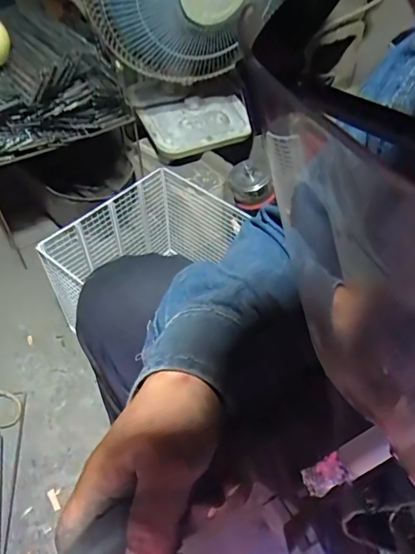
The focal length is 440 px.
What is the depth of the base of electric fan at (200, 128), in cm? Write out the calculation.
Endpoints: (149, 137), (247, 113)
Real size ≈ 23.8 cm
Apparent size = √((247 - 149)² + (137 - 113)²) = 101 px
Distance from the camera = focal length × real size / apparent size = 440 × 23.8 / 101 = 103.7 cm
